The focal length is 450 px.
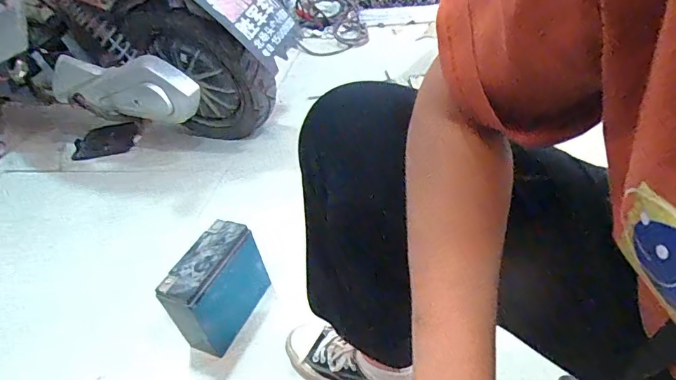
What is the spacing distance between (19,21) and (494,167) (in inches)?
44.16

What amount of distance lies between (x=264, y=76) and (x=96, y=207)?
54.7cm

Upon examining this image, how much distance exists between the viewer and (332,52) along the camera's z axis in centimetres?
178.2

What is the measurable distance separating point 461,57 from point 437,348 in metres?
0.193

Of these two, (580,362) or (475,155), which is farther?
(580,362)

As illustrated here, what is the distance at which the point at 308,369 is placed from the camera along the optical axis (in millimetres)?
727

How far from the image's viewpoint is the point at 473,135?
12.04 inches

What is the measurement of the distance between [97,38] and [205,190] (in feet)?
1.415

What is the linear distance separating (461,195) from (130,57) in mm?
1040

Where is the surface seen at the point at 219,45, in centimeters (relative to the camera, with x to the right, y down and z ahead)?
(-27.6, -33.9, 104.7)

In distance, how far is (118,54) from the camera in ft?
3.592

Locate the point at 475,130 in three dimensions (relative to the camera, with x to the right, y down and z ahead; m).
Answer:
(0.094, -0.041, 0.304)

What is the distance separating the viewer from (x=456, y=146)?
0.314 meters

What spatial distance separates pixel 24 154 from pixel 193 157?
544mm

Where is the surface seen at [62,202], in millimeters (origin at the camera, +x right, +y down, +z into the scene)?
(-714, 32, 1161)

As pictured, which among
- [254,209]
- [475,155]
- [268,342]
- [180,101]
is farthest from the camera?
[254,209]

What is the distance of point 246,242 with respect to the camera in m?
0.798

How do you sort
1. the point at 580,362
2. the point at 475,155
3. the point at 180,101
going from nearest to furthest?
1. the point at 475,155
2. the point at 580,362
3. the point at 180,101

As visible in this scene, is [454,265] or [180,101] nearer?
[454,265]

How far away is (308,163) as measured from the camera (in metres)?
0.510

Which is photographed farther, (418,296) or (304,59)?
(304,59)

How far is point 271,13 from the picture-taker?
3.390 feet

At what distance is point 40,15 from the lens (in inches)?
39.96
